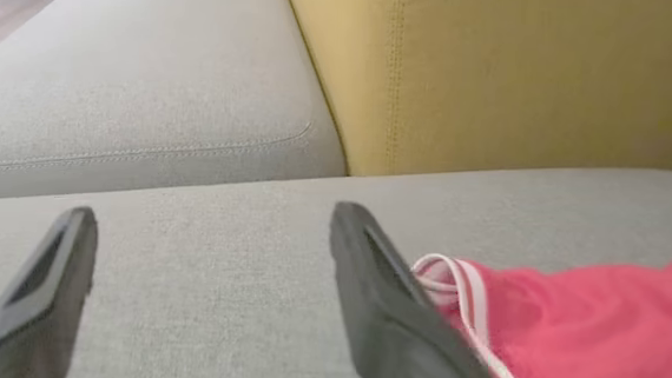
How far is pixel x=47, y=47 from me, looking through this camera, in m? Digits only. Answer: 0.801
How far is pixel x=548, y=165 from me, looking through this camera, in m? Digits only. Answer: 0.585
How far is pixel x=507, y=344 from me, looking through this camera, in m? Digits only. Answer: 0.265
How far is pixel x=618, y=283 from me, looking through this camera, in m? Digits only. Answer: 0.281
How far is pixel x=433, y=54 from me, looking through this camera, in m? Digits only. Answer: 0.530
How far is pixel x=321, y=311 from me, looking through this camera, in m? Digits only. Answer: 0.311
